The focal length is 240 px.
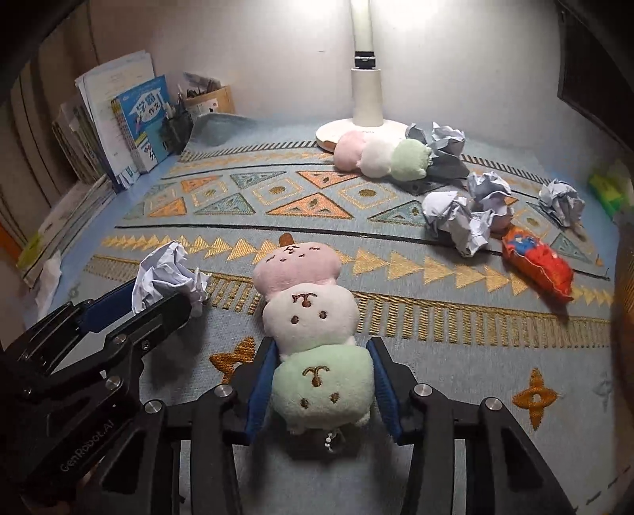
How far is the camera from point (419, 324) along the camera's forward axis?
0.145 m

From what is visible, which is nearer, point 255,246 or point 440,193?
point 440,193

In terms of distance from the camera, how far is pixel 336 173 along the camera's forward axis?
0.266 meters

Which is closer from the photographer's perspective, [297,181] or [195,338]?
[195,338]

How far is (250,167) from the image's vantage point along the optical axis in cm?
30.7

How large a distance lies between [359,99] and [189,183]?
0.946ft

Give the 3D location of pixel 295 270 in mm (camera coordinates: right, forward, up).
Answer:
(-14, 140, 6)

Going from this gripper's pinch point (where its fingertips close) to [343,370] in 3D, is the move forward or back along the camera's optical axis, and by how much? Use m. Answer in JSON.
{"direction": "back", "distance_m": 0.028}

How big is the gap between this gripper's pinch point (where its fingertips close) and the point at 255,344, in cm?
4.7

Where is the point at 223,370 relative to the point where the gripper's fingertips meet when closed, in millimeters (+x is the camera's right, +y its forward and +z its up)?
(-62, 11, -20)

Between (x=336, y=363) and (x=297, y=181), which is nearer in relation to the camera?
(x=336, y=363)

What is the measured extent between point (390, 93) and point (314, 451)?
48.4cm

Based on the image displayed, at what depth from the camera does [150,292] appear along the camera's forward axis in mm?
115

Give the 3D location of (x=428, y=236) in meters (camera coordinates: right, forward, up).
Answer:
(0.092, 0.191, 0.038)

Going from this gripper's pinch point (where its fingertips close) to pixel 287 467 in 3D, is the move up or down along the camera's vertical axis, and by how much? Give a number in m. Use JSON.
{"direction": "down", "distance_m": 0.063}

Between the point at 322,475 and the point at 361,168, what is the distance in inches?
10.89

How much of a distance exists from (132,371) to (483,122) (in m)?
0.541

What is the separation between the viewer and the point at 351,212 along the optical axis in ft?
0.718

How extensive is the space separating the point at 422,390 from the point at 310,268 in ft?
0.297

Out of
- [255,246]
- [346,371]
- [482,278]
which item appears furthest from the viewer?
[255,246]

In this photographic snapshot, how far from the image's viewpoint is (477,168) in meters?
0.260

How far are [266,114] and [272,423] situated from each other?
50.7 centimetres

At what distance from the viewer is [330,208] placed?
0.225 m

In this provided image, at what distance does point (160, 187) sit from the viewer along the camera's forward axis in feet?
1.079

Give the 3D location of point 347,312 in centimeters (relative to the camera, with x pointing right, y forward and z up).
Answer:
(1.4, 12.5, -1.6)

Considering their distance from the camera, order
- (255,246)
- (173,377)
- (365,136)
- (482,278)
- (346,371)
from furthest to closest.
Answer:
(365,136) → (255,246) → (482,278) → (173,377) → (346,371)

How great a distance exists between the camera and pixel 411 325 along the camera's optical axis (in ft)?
0.479
